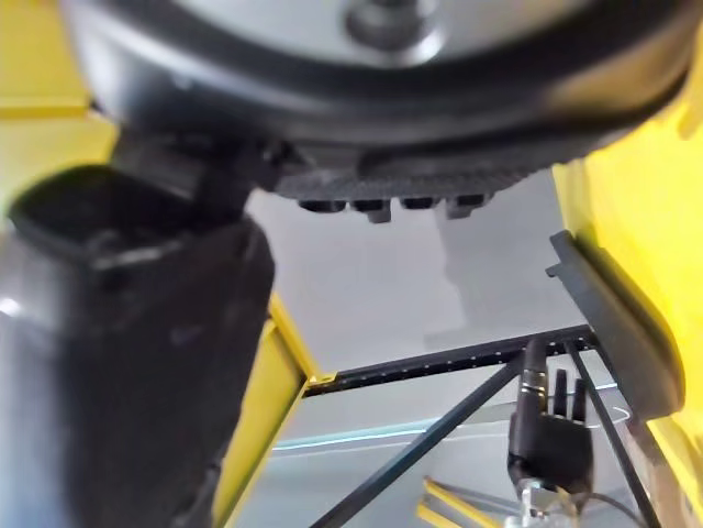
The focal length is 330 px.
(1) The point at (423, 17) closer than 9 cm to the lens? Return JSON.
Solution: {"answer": true}
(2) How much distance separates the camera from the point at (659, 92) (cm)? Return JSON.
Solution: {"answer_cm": 5.2}
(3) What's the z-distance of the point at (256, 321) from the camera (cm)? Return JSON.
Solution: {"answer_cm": 6.8}
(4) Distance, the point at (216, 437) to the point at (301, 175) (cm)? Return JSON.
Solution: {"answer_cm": 5.6}
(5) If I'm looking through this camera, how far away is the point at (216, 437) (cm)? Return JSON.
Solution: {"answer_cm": 6.9}
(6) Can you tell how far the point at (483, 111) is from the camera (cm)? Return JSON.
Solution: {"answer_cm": 5.0}
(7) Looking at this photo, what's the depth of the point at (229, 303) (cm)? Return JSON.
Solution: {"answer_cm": 5.9}
